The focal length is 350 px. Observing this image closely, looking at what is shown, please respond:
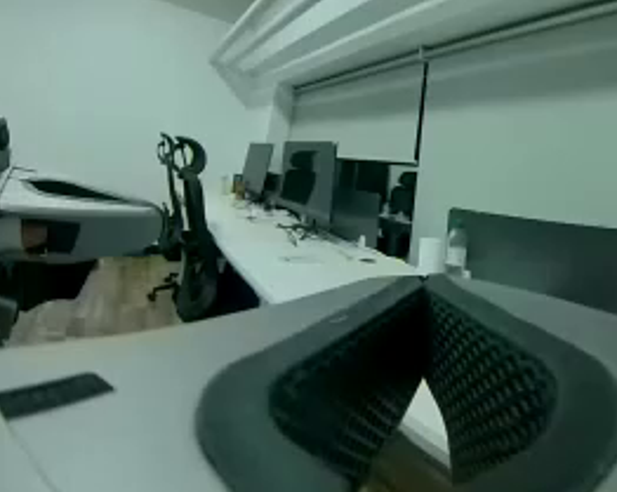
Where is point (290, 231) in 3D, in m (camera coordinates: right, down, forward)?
(-0.091, -0.071, 1.952)

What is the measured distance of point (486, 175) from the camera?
51.73 inches

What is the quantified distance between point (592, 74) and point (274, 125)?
2.847 meters

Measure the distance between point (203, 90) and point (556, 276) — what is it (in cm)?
390.2

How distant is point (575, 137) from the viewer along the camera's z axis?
93.5 cm

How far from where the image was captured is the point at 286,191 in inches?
84.14

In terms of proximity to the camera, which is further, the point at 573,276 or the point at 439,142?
the point at 439,142

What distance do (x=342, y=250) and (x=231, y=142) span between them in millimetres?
2826

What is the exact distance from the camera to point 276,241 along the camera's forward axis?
5.649ft

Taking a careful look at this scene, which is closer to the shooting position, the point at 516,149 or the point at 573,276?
the point at 573,276

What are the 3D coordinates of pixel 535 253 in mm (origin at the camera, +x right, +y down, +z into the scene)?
(609, 59, 885)

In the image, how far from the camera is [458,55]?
1400mm

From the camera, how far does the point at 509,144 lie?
1.190 m

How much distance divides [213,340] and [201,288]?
1.702 meters

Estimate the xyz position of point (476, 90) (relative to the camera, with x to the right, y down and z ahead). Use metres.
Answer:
(0.713, -0.645, 1.318)

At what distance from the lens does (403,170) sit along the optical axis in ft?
5.955

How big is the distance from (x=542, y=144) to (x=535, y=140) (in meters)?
0.037

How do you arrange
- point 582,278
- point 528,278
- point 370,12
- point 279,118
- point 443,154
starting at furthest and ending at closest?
point 279,118
point 370,12
point 443,154
point 528,278
point 582,278

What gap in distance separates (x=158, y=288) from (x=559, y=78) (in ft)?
9.956

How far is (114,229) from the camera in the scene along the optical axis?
22.8 centimetres

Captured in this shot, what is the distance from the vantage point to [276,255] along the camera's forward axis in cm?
147.3

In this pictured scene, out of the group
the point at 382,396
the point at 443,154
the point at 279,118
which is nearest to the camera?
the point at 382,396

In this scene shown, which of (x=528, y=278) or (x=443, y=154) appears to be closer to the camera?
(x=528, y=278)
